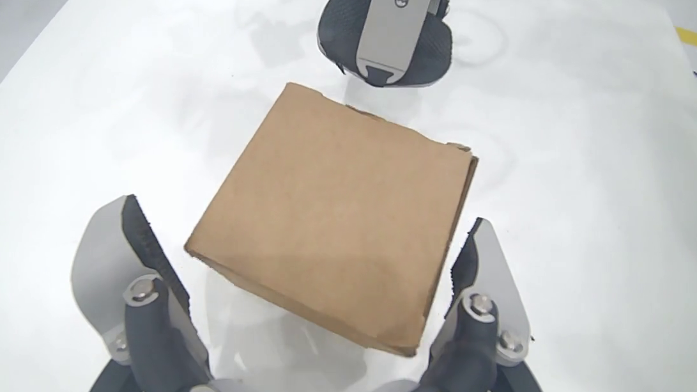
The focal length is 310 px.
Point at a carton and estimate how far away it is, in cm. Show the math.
Location: (337, 222)
Edge pixels: (227, 176), (445, 258)
Span in pixels = √((445 - 227)² + (258 - 176)²) = 233 px
Actual span ≈ 7.9 cm
Distance from the camera = focal length × actual span / span in pixels = 310 × 7.9 / 233 = 10.5 cm
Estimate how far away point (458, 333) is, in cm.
7.6
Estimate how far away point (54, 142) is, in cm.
20.5
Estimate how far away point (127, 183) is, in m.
0.195
